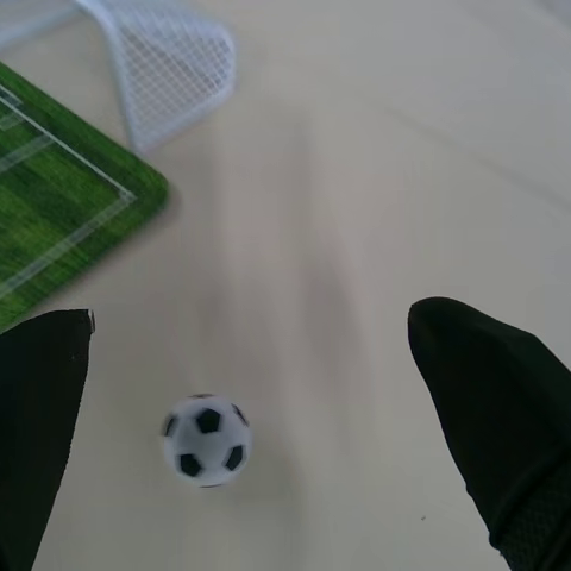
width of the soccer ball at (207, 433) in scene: 2.2 centimeters
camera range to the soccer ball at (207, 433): 10.9 centimeters
